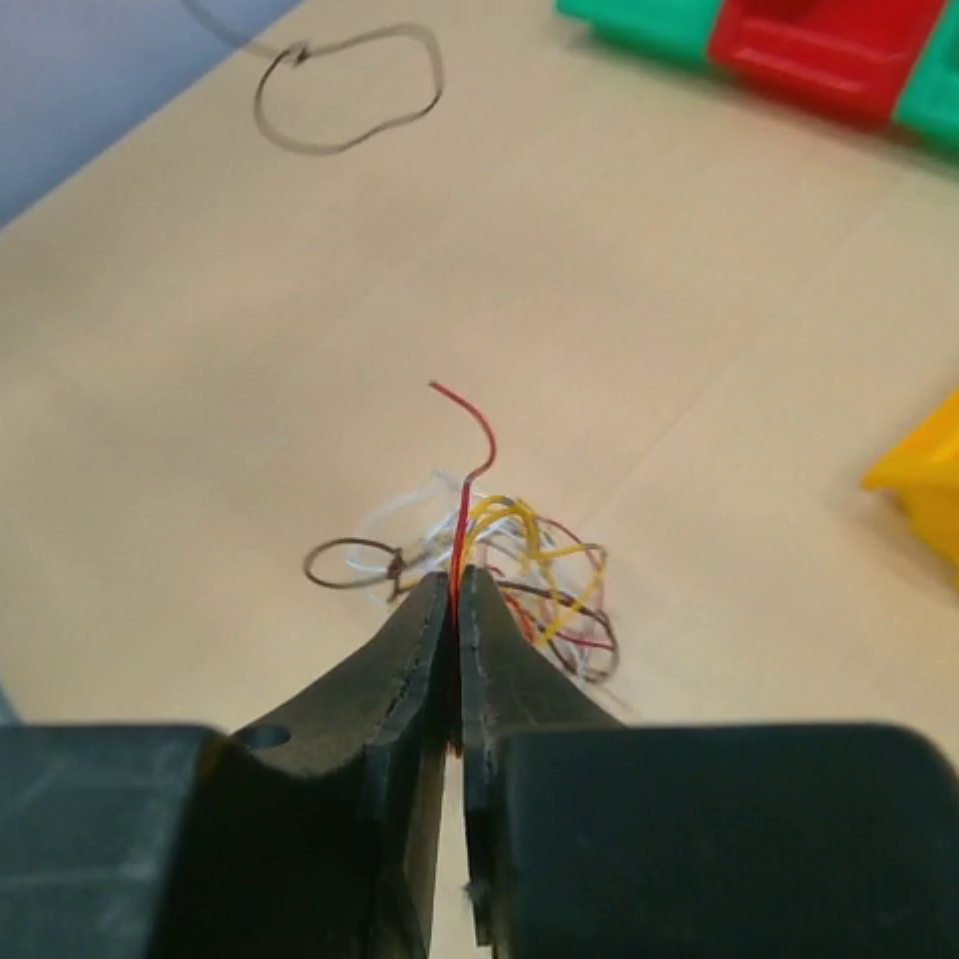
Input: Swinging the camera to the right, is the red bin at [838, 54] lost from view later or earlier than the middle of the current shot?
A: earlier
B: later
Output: B
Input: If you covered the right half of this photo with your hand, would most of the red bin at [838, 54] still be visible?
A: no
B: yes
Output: A
